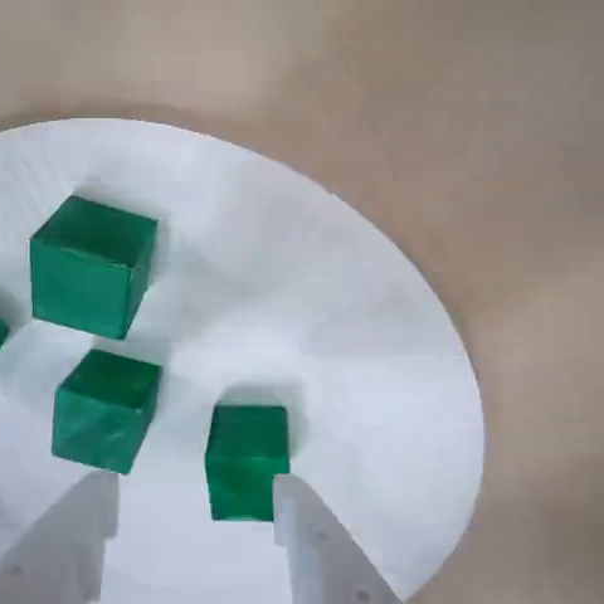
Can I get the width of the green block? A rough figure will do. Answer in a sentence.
The green block is roughly 17 mm across.
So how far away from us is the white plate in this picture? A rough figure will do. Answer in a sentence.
The range from the camera to the white plate is 136 mm.
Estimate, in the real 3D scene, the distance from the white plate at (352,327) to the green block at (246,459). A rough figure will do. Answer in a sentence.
Measured in 3D, the distance from the white plate to the green block is 34 mm.
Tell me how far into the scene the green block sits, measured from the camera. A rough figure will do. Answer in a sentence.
Seen from the camera, the green block lies at a depth of 134 mm.
